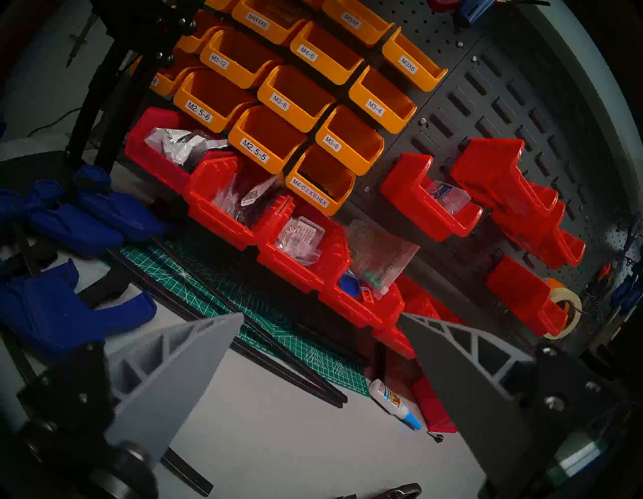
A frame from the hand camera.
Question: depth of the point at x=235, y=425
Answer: 212 millimetres.

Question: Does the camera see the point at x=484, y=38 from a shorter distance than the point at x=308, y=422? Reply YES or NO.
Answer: NO.

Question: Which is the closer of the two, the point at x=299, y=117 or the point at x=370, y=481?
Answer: The point at x=370, y=481.

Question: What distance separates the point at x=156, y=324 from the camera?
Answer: 241 millimetres.

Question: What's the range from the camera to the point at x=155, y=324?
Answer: 240 millimetres.

